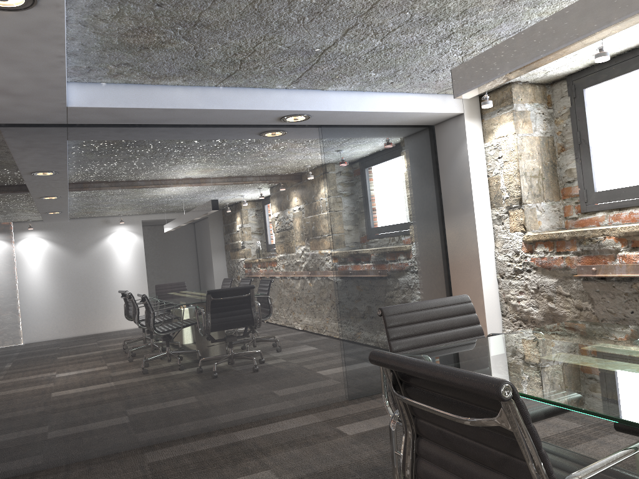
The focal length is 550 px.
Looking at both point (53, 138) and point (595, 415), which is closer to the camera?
point (595, 415)

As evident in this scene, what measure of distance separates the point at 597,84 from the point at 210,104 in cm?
254

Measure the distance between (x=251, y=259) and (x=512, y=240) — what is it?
1869 millimetres

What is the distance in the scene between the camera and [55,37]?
212 cm

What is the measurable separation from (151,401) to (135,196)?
4.25 feet

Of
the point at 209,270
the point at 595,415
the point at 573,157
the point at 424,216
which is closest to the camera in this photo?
the point at 595,415

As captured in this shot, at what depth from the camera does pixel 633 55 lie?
3.42 metres

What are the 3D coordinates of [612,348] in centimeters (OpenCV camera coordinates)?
(90, 34, 171)

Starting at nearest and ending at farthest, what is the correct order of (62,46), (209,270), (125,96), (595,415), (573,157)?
(595,415) < (62,46) < (125,96) < (209,270) < (573,157)

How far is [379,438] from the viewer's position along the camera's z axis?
315 centimetres

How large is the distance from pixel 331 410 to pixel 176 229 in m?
1.62

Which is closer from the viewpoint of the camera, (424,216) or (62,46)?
(62,46)

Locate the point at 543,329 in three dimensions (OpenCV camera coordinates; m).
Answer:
(0.87, 0.35, 2.16)

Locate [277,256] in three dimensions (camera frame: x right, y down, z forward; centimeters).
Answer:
(-29, 12, 387)

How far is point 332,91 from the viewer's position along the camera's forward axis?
367cm

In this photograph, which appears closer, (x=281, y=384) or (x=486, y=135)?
(x=281, y=384)

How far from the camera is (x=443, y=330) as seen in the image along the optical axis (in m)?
2.39

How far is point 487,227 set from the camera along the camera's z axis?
4132 millimetres

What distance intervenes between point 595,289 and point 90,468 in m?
3.15

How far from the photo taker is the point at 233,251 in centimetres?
374

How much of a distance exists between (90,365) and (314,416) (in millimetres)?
1454

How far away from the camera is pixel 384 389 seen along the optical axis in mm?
2255

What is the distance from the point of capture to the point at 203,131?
146 inches
